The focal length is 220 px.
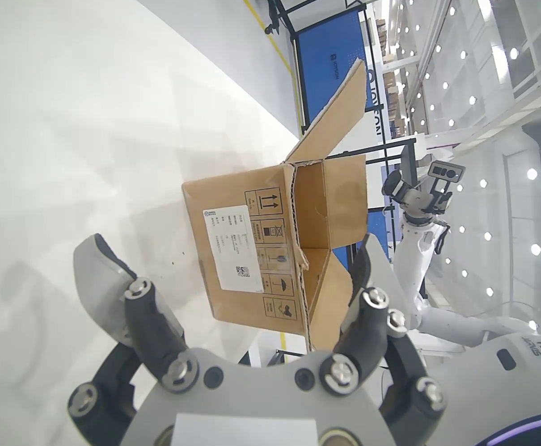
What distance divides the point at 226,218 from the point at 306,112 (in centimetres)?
352.2

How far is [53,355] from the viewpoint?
6.14 inches

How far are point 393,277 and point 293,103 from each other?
350.3 centimetres

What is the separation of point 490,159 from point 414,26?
10.319 ft

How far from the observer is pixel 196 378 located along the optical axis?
0.055 metres

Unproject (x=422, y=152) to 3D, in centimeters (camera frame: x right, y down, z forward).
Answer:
(323.3, -150.5, 457.9)

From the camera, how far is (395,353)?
2.88 inches

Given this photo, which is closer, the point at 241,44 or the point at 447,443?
the point at 447,443

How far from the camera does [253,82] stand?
2.031m

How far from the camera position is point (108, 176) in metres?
0.215

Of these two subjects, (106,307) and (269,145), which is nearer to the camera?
(106,307)

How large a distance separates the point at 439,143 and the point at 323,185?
5.410 m

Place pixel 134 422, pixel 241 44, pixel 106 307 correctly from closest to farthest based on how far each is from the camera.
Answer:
pixel 134 422 → pixel 106 307 → pixel 241 44

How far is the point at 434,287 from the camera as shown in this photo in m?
5.444

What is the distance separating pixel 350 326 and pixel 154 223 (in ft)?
0.851

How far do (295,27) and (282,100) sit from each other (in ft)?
5.046

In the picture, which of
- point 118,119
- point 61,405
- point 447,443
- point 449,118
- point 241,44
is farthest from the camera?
point 449,118

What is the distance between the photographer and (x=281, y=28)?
2903 mm

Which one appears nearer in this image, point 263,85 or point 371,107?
point 263,85

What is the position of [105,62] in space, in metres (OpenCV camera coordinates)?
(-0.182, -0.179, 0.217)

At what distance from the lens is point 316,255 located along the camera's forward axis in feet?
1.726

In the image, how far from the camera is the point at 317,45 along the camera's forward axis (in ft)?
10.348

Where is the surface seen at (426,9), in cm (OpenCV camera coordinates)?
(296.4, -403.0, 377.0)
